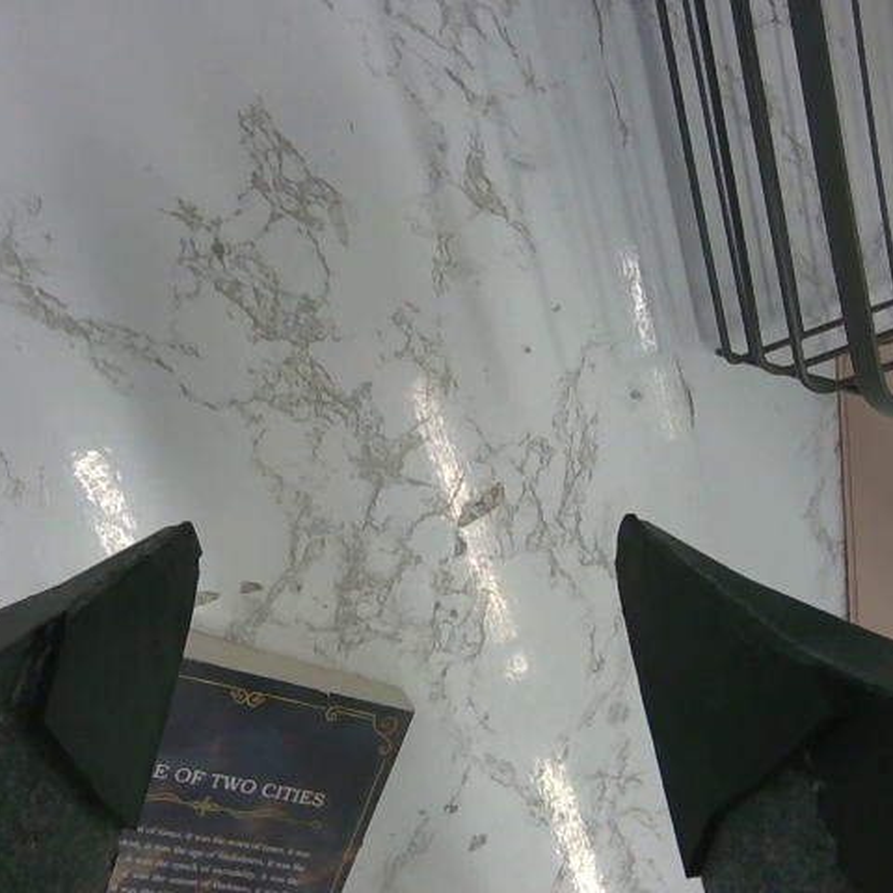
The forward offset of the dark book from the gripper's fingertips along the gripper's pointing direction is 1.4 centimetres.
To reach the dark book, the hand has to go left.
